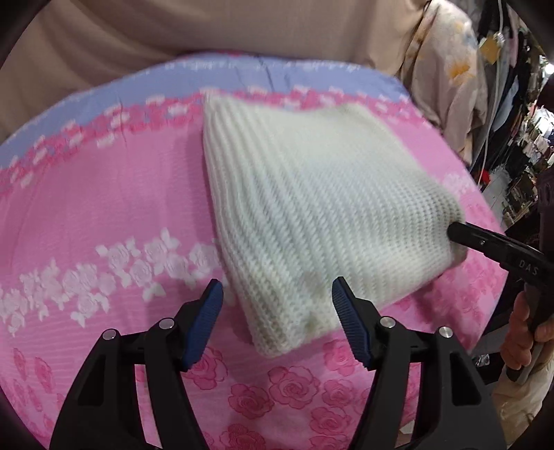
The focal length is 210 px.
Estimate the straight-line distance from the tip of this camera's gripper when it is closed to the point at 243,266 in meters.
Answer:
0.024

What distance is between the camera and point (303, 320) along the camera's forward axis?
12.5cm

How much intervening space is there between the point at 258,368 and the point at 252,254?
88 millimetres

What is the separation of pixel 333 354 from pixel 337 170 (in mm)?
150

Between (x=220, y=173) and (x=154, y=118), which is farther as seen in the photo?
(x=154, y=118)

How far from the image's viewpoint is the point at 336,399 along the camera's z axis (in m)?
0.126

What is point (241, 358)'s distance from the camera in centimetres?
13.6

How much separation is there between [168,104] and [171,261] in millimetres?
287

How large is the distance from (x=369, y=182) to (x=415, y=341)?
0.417ft

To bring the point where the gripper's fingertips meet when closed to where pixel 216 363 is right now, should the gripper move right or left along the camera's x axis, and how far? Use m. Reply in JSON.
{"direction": "left", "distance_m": 0.044}

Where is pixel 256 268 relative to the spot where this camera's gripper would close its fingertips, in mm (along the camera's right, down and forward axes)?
(-12, -9, 3)

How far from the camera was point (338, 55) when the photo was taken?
19.12 inches

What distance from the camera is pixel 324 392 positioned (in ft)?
0.422

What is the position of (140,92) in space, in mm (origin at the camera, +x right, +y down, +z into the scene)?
(-265, -264, 292)

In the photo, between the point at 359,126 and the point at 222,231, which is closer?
the point at 222,231

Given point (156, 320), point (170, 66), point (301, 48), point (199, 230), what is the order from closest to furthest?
point (156, 320)
point (199, 230)
point (170, 66)
point (301, 48)

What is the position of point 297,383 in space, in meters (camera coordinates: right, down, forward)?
(0.017, 0.121, 0.132)

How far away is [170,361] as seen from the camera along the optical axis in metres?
0.052

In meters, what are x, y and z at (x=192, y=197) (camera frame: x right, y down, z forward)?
(-0.084, -0.030, 0.201)

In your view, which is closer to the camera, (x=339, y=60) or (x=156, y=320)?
(x=156, y=320)

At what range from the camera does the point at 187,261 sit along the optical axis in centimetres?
16.8

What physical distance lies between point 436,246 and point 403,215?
2.03 inches

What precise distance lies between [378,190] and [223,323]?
0.159 m

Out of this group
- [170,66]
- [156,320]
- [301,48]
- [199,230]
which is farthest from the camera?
[301,48]

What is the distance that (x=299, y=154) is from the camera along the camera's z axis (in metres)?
0.163

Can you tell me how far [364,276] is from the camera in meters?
0.137

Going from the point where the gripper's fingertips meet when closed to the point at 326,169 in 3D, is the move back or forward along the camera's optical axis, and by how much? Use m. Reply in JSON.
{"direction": "forward", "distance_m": 0.029}
